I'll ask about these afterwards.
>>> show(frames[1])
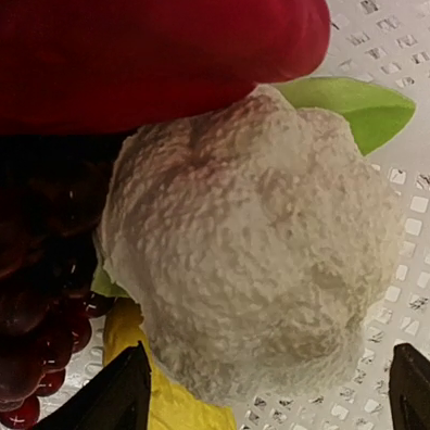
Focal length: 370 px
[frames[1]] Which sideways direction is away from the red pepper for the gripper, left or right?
right

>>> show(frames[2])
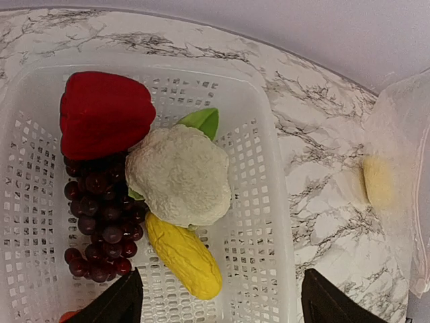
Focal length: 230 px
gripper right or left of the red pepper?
right

